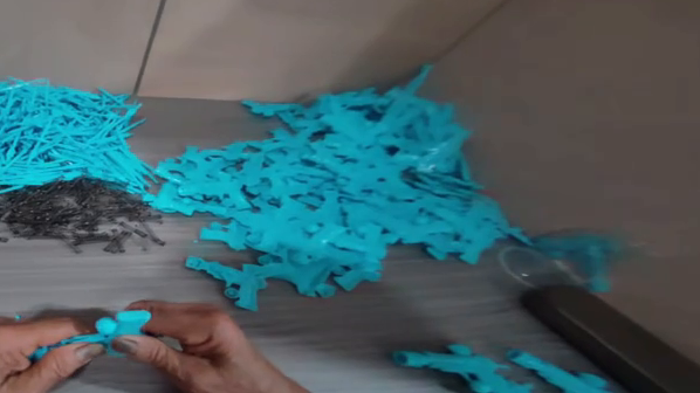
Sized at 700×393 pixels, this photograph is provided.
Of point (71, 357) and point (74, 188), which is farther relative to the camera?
point (74, 188)

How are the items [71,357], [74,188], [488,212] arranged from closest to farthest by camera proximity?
1. [71,357]
2. [74,188]
3. [488,212]

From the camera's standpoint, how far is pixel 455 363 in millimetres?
434

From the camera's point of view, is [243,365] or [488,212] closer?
[243,365]

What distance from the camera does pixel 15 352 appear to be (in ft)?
0.46

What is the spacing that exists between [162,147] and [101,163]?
203mm

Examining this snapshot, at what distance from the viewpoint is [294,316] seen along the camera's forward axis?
388 mm

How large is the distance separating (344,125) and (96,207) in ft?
1.33

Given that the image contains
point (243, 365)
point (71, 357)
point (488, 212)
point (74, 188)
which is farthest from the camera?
point (488, 212)

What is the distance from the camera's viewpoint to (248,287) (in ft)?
1.24

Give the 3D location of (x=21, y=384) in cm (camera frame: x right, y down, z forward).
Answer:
(-14.0, 13.1, 13.4)

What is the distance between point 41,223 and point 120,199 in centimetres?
9.9

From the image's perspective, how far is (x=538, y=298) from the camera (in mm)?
574

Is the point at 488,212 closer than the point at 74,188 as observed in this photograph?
No

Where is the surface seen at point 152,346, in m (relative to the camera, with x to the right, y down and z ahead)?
(-0.089, 0.115, 0.197)

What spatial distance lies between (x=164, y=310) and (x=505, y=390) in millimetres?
332

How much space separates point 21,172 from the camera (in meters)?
0.31

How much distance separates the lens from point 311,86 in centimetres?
69.0

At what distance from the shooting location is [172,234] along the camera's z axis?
1.241 feet

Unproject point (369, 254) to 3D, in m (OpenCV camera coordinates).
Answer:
(0.026, 0.079, 0.483)

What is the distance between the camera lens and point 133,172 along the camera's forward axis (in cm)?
40.5

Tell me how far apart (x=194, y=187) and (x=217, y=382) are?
0.941ft

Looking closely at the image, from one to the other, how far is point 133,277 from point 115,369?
110mm
